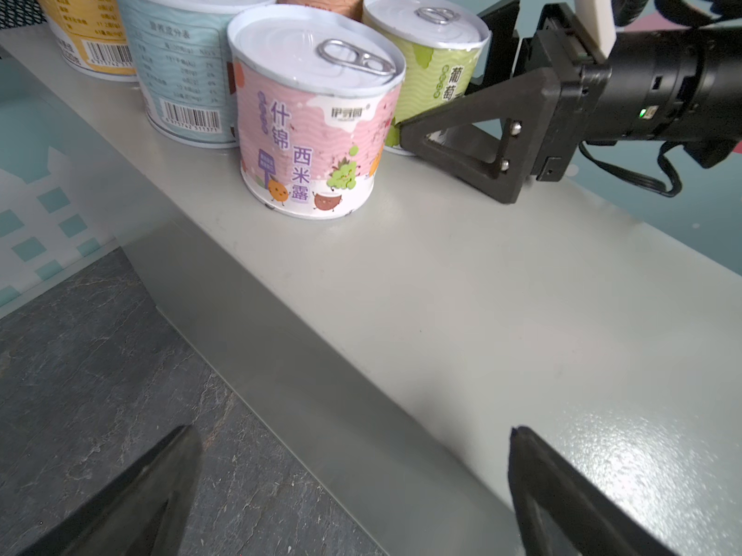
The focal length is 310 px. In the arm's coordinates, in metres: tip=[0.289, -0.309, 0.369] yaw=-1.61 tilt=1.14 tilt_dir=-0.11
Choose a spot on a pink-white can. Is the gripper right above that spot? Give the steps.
Pink-white can: at (319, 70)
Going straight down, the gripper lands at: (301, 509)
Gap right in the picture ≈ -0.019 m (as if seen from straight overhead; perspective puts the point's pixel right of the landing spot)
Gap up in the picture ≈ 0.114 m
Picture right, in the arm's axes = (cos(yaw), sin(yaw)) = (cos(-1.61), sin(-1.61)) = (-0.039, -0.999)
Picture up, in the arm's axes = (-sin(yaw), cos(yaw)) = (0.999, -0.039)
Move = gap right × picture right + gap up × picture up = -0.019 × (-0.039, -0.999) + 0.114 × (0.999, -0.039) = (0.115, 0.015) m
Goal = tip + move = (0.289, -0.309) + (0.115, 0.015) = (0.404, -0.294) m
Length of the move = √(0.115² + 0.015²) = 0.116 m
Lined up (within 0.02 m)? 0.116 ≥ 0.02, so no
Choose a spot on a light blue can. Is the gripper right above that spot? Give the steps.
Light blue can: at (176, 33)
Going straight down, the gripper lands at: (301, 509)
Gap right in the picture ≈ -0.083 m
Gap up in the picture ≈ 0.139 m
Picture right, in the arm's axes = (cos(yaw), sin(yaw)) = (cos(-1.61), sin(-1.61)) = (-0.039, -0.999)
Picture up, in the arm's axes = (-sin(yaw), cos(yaw)) = (0.999, -0.039)
Move = gap right × picture right + gap up × picture up = -0.083 × (-0.039, -0.999) + 0.139 × (0.999, -0.039) = (0.142, 0.077) m
Goal = tip + move = (0.289, -0.309) + (0.142, 0.077) = (0.431, -0.232) m
Length of the move = √(0.142² + 0.077²) = 0.162 m
Lined up (within 0.02 m)? 0.162 ≥ 0.02, so no
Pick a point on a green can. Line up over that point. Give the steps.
Green can: at (439, 35)
Going straight down, the gripper lands at: (301, 509)
Gap right in the picture ≈ 0.041 m
Gap up in the picture ≈ 0.175 m
Picture right, in the arm's axes = (cos(yaw), sin(yaw)) = (cos(-1.61), sin(-1.61)) = (-0.039, -0.999)
Picture up, in the arm's axes = (-sin(yaw), cos(yaw)) = (0.999, -0.039)
Move = gap right × picture right + gap up × picture up = 0.041 × (-0.039, -0.999) + 0.175 × (0.999, -0.039) = (0.173, -0.048) m
Goal = tip + move = (0.289, -0.309) + (0.173, -0.048) = (0.462, -0.357) m
Length of the move = √(0.173² + (-0.048)²) = 0.180 m
Lined up to begin with (within 0.02 m)? 0.180 ≥ 0.02, so no
